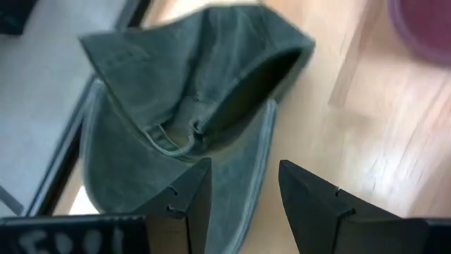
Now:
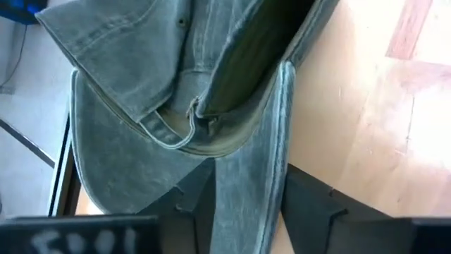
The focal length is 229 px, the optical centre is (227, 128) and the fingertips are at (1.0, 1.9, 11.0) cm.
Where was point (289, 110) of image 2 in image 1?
[273, 129]
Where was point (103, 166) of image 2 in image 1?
[106, 166]
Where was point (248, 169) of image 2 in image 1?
[237, 172]
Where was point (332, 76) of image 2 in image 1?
[293, 114]
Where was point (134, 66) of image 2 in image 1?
[149, 88]
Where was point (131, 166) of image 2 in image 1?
[130, 169]
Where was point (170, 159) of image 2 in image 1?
[166, 165]
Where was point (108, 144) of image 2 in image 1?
[114, 148]
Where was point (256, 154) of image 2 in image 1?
[244, 160]
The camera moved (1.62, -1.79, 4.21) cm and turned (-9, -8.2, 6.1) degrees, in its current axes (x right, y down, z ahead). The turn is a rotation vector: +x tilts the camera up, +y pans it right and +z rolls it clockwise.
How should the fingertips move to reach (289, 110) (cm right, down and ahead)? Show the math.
In image 1: (273, 129)
Lens distortion: small
Corrected for the turn = (273, 129) rotated by (9, 8.2, -6.1) degrees = (307, 85)
Disparity in y = 85 - 110 = -25 px
Pixels from centre = 85 - 128 = -43 px
Depth = (focal length · move down - pixels from centre · move ahead) / disparity = (229 · (-1.79) - (-43) · 4.21) / (-25) = (-409.91 - (-181.03)) / (-25) = -228.88 / (-25) = 9.2 cm
Right of the camera = (x - centre x) · depth / focal length = (289 - 227) · 9.2 / 229 = 2.5 cm
Down from the camera = (y - centre y) · depth / focal length = (110 - 128) · 9.2 / 229 = -0.7 cm
From the fingertips = (right, down, depth) - fingertips = (2.5, -0.7, 9.2) - (1.0, 1.9, 11.0) = (1.5, -2.6, -1.8) cm
If I closed now, would that point be between the fingertips? no
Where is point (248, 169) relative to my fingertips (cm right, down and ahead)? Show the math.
In image 1: (237, 172)
Lens distortion: small
Corrected for the turn = (237, 172) rotated by (9, 8.2, -6.1) degrees = (273, 133)
Disparity in y = 133 - 169 = -36 px
Pixels from centre = 133 - 128 = 5 px
Depth = (focal length · move down - pixels from centre · move ahead) / disparity = (229 · (-1.79) - 5 · 4.21) / (-36) = (-409.91 - 21.05) / (-36) = -430.96 / (-36) = 12.0 cm
Right of the camera = (x - centre x) · depth / focal length = (248 - 227) · 12.0 / 229 = 1.1 cm
Down from the camera = (y - centre y) · depth / focal length = (169 - 128) · 12.0 / 229 = 2.1 cm
From the fingertips = (right, down, depth) - fingertips = (1.1, 2.1, 12.0) - (1.0, 1.9, 11.0) = (0.1, 0.2, 1.0) cm
If I closed now, would that point be between the fingertips? maybe
